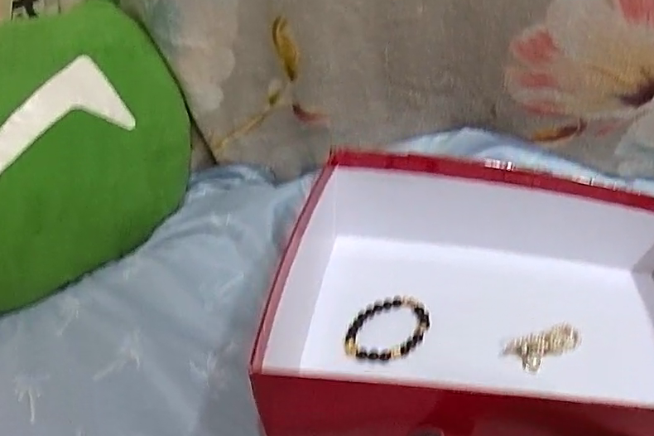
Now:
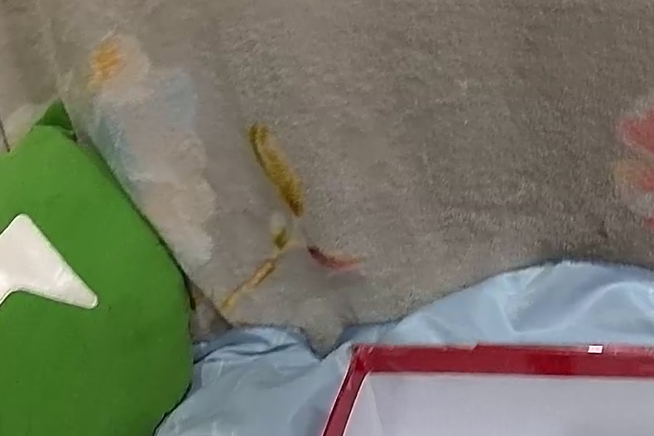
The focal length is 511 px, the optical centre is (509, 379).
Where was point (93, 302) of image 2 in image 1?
[132, 124]
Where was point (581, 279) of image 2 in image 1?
[475, 142]
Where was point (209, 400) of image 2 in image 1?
[200, 208]
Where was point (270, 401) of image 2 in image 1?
[254, 200]
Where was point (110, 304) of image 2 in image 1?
[143, 126]
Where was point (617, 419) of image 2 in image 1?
[489, 214]
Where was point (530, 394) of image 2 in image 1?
[436, 189]
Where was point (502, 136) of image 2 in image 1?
[438, 43]
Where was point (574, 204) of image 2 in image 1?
[476, 91]
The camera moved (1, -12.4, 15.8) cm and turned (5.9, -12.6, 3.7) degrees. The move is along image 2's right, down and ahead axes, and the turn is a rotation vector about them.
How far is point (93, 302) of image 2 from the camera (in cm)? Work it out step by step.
Same point in image 1: (132, 124)
Lens distortion: too large to triangulate
Estimated depth ≈ 26.9 cm
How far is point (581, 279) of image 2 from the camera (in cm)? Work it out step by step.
Same point in image 1: (475, 142)
Lens distortion: too large to triangulate
Estimated depth ≈ 34.4 cm
